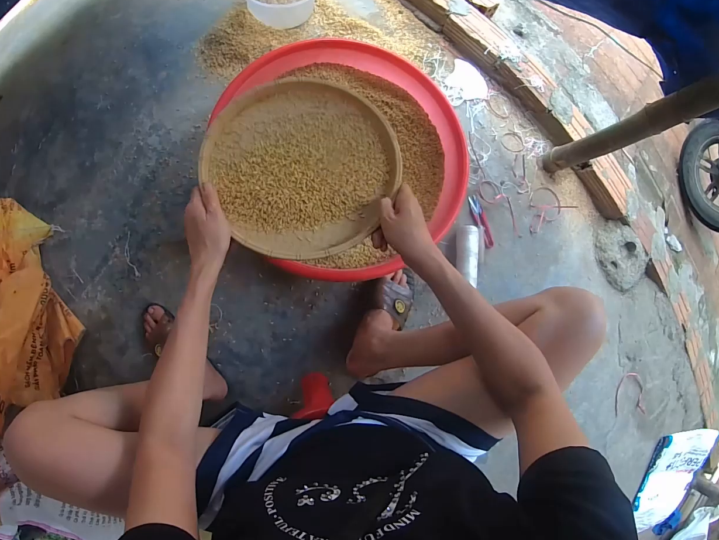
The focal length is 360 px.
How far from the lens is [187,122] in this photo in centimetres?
66.4

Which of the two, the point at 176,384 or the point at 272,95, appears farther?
the point at 272,95

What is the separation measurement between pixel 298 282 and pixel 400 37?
0.664 meters

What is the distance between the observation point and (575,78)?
0.840 meters

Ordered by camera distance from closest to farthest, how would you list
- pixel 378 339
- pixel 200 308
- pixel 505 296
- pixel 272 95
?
pixel 200 308, pixel 272 95, pixel 378 339, pixel 505 296

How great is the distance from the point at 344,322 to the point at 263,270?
0.184 m

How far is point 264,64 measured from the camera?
56.3 cm

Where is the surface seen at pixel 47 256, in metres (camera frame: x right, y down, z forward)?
(-0.703, -0.024, 0.588)

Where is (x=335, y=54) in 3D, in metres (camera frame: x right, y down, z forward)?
(-0.040, -0.431, 0.627)

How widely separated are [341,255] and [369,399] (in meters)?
0.241

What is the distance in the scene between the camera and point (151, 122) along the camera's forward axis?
2.139 feet

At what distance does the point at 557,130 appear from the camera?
0.765m

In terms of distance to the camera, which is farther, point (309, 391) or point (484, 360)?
point (309, 391)

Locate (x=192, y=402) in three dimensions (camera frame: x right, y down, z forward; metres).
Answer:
(-0.190, 0.157, 0.366)

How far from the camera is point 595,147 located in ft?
1.992

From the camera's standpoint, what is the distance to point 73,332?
1.879 ft

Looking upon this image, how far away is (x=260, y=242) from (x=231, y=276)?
0.867 feet

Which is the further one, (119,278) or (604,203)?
(604,203)

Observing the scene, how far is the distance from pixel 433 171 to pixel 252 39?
1.685 feet

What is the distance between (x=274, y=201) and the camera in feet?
1.435

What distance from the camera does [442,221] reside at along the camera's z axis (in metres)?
0.615

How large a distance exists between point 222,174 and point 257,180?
0.170ft

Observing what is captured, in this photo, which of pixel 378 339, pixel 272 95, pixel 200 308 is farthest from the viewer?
pixel 378 339
